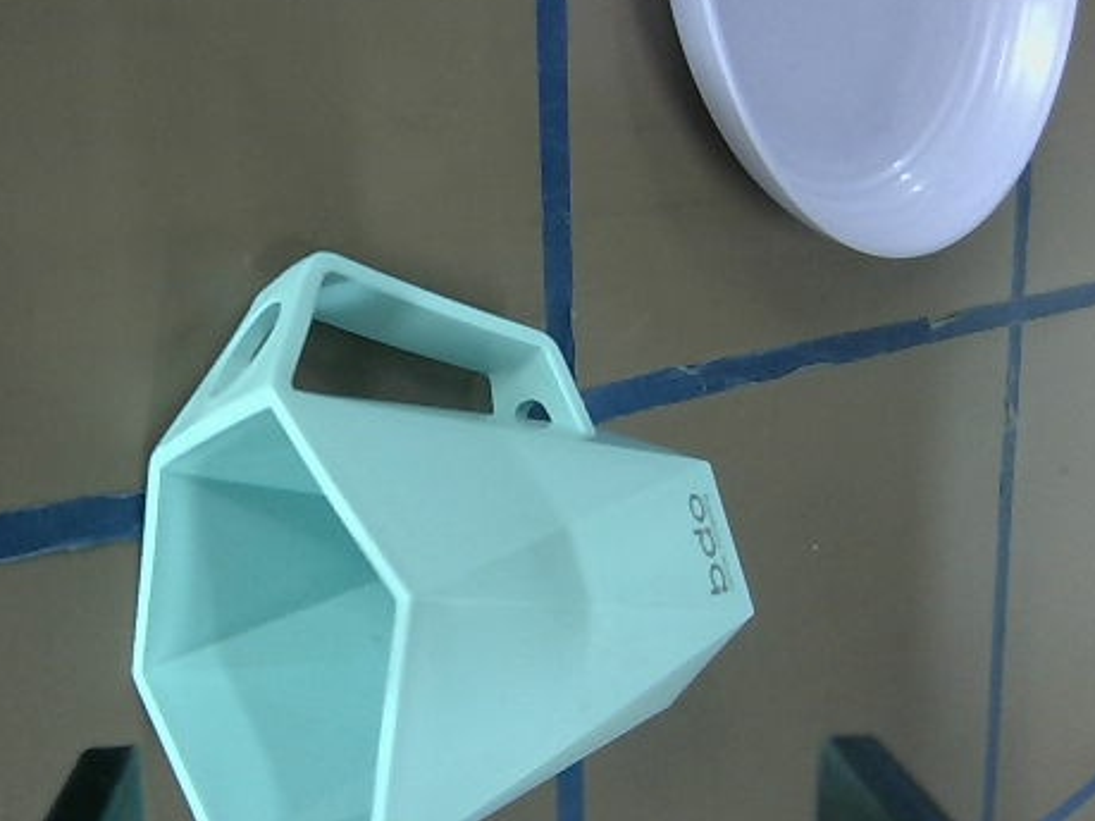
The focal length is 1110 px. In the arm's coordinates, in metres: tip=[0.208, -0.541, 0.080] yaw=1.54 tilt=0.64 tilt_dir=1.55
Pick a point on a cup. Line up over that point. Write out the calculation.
Cup: pixel (430, 628)
Spot straight below the gripper: (435, 744)
Offset right in the image ≈ -0.001 m
Offset up in the image ≈ 0.019 m
Image right, in the arm's axes = (cos(yaw), sin(yaw)) = (cos(1.54), sin(1.54)) = (0.031, 1.000)
Image up, in the arm's axes = (-sin(yaw), cos(yaw)) = (-1.000, 0.031)
Move = offset right × image right + offset up × image up = -0.001 × (0.031, 1.000) + 0.019 × (-1.000, 0.031) = (-0.019, 0.000) m
Target = tip + move = (0.208, -0.541) + (-0.019, 0.000) = (0.189, -0.541) m
Length of the move = √((-0.019)² + 0.000²) = 0.019 m
Lined up already (within 0.02 m)? 0.019 < 0.02, so yes
